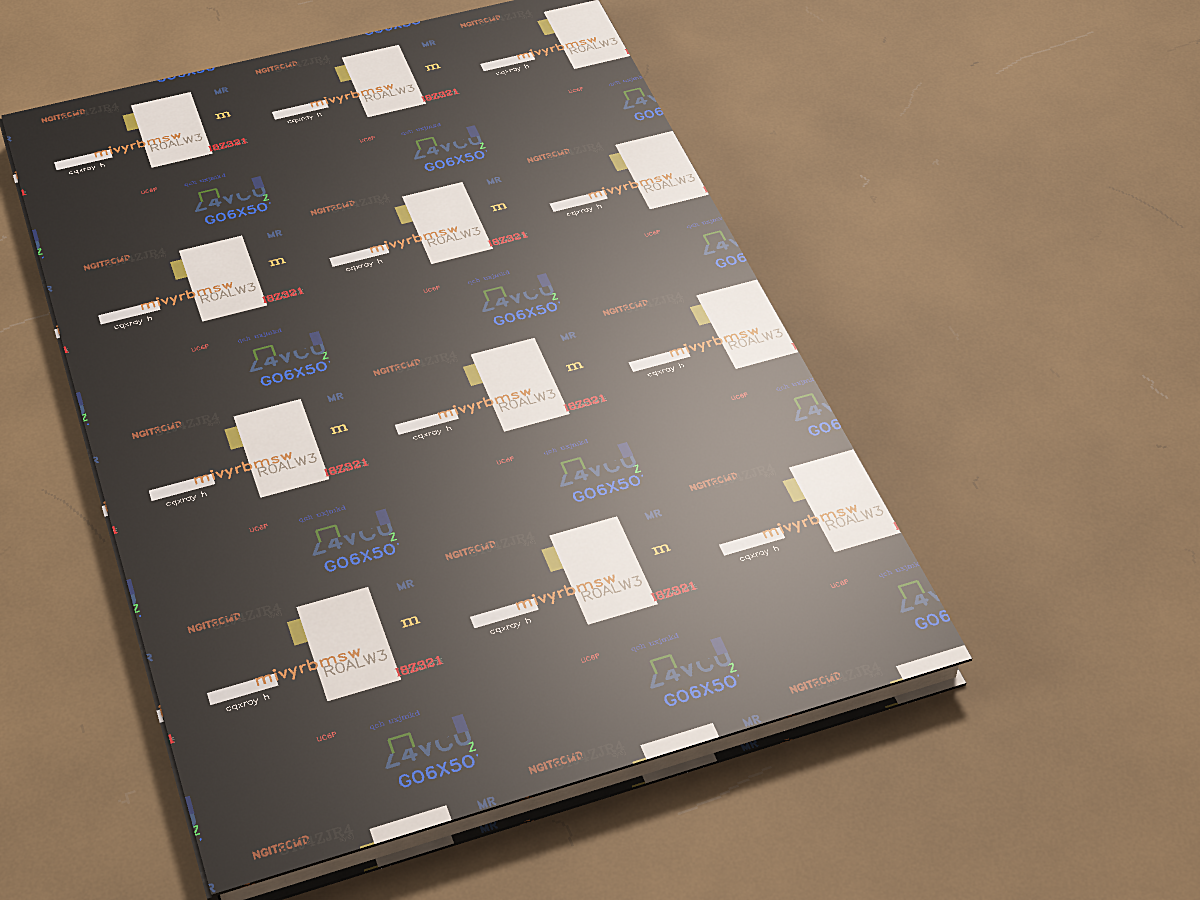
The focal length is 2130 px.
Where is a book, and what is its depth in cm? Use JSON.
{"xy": [449, 444], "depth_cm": 48.0}
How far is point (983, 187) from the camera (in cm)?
54.9
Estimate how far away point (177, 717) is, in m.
0.433
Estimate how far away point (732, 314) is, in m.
0.506
